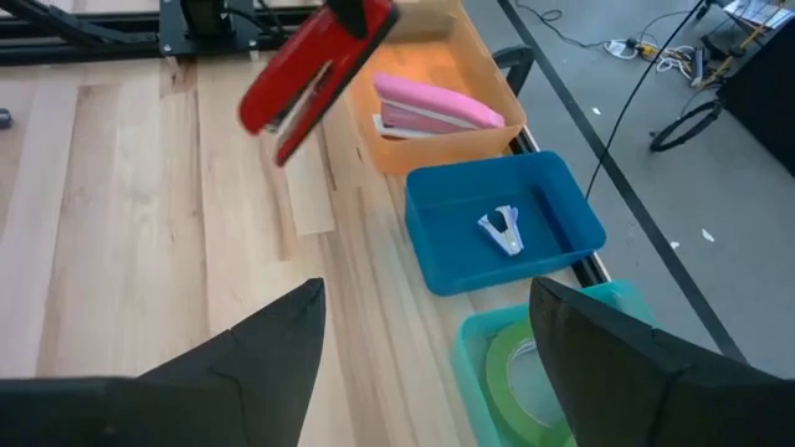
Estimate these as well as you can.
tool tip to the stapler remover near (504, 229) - 37.2 centimetres
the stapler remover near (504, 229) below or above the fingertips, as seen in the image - above
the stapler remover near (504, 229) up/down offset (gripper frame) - down 11.0 centimetres
